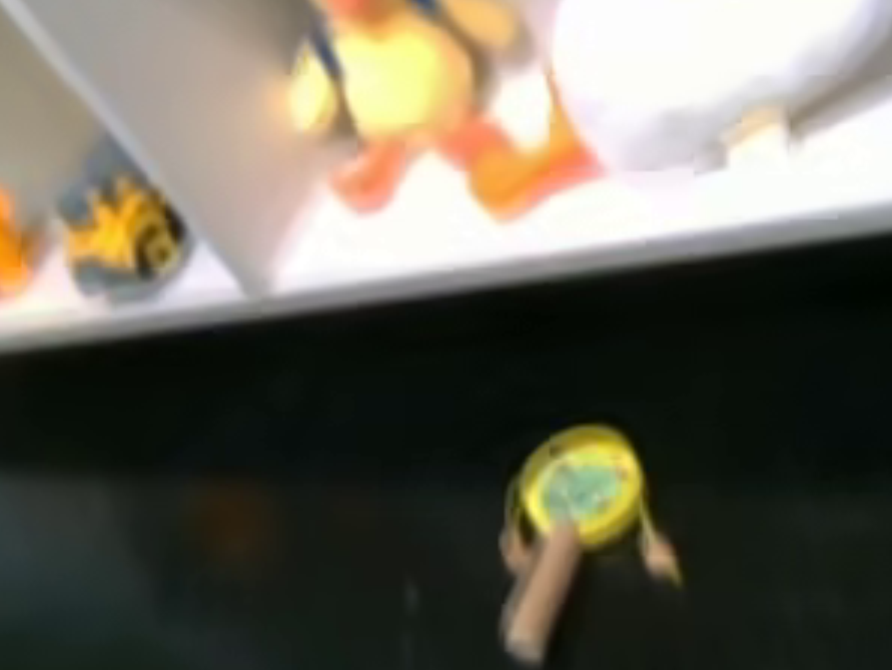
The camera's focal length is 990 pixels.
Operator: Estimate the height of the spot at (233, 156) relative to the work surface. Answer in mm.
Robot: 146 mm.
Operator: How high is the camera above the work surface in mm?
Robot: 313 mm.
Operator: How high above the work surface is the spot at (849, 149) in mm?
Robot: 89 mm.
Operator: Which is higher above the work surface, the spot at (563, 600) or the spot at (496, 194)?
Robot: The spot at (496, 194).
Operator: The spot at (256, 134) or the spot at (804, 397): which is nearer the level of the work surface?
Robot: The spot at (804, 397).
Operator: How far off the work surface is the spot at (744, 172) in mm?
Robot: 90 mm.
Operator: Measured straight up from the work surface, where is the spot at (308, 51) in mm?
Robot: 150 mm.
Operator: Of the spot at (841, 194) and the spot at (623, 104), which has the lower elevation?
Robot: The spot at (841, 194).
